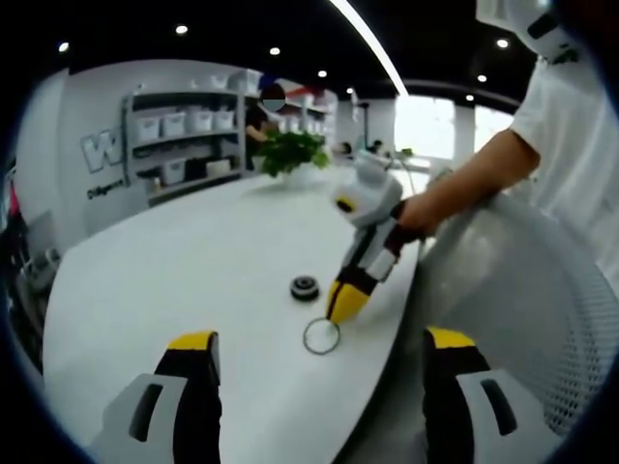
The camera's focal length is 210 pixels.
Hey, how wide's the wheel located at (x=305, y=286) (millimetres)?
40 mm or so.
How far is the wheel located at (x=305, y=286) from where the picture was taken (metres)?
0.287 m from the camera.
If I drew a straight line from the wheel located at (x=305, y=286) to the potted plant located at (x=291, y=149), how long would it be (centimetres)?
My estimate is 72.4 cm.
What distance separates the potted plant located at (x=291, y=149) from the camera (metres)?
0.841 m or so.
